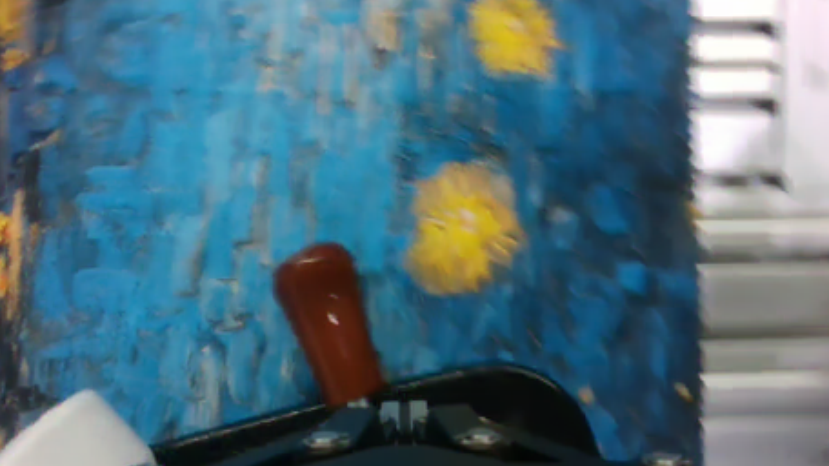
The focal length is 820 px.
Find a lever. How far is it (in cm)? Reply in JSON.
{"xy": [317, 281], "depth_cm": 38.4}
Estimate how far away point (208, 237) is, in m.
0.423
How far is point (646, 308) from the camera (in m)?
0.424
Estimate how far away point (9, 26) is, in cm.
42.6
